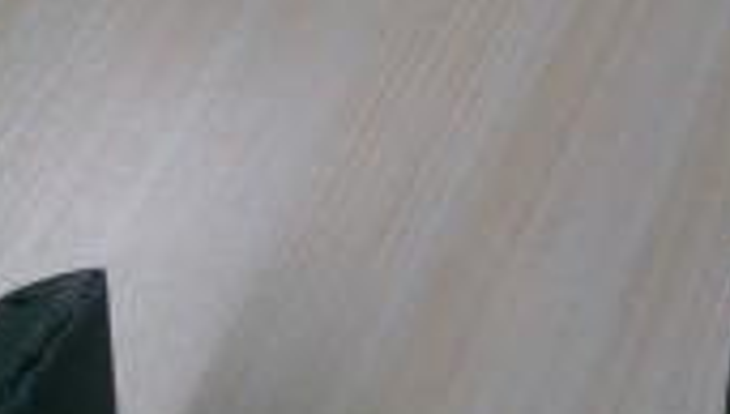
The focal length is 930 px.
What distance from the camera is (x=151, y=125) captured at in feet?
0.517

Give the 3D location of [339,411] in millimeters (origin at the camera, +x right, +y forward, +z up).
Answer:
(-4, 145, -33)

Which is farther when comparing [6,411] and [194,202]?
[194,202]

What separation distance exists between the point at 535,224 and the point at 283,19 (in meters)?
0.058

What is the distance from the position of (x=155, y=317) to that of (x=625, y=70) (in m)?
0.100

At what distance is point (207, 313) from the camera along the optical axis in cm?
14.7

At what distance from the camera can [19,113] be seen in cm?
15.4

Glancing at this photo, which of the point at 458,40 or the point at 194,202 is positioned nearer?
the point at 194,202

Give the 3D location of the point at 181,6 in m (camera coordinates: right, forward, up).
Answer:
(-0.033, 0.167, 0.036)

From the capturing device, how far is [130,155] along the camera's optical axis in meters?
0.155

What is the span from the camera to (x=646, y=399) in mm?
156

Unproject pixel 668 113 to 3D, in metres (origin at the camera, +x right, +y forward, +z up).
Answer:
(0.057, 0.179, 0.017)

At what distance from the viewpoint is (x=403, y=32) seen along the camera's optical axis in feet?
0.571

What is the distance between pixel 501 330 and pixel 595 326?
1.7 cm

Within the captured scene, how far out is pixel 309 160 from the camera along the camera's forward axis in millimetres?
160

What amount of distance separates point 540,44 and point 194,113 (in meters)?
0.067

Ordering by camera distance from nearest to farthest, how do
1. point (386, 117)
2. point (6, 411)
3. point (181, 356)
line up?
point (6, 411), point (181, 356), point (386, 117)

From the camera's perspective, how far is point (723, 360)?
16.1cm

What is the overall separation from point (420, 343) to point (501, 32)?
0.208ft

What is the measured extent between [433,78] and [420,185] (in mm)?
22

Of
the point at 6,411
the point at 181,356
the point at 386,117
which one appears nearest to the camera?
the point at 6,411

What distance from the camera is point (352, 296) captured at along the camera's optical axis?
0.153 metres
